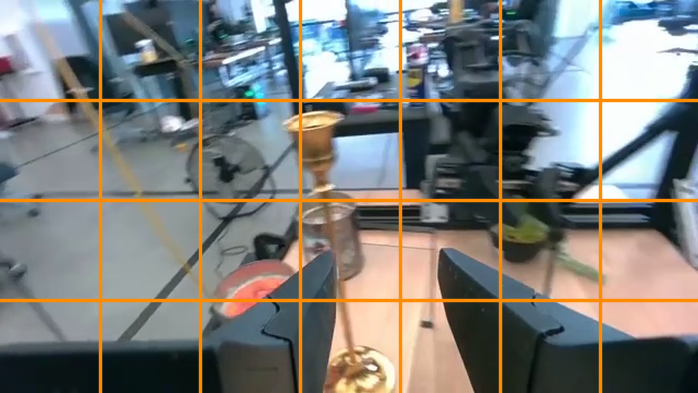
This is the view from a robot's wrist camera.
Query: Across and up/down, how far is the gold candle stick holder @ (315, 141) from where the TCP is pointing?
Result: 1.2 inches to the left, 0.7 inches up
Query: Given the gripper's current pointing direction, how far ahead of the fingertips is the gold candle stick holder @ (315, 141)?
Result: 4.2 inches
